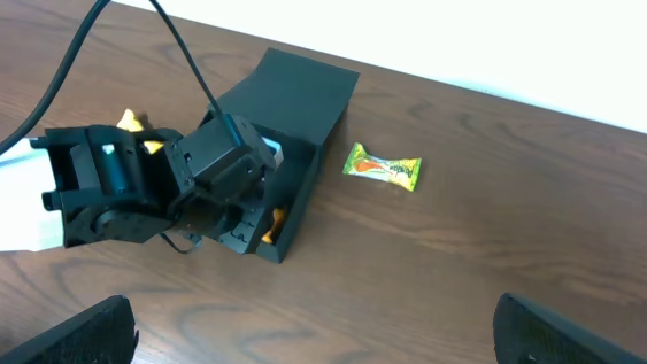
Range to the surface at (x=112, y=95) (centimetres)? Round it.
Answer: 70
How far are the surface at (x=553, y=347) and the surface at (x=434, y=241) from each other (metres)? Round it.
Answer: 0.55
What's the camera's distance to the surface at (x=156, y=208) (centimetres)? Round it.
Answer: 27
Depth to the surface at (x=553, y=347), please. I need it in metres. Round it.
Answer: 0.07
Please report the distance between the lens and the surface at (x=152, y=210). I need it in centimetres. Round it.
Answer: 27
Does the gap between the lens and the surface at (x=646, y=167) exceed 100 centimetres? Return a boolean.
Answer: false
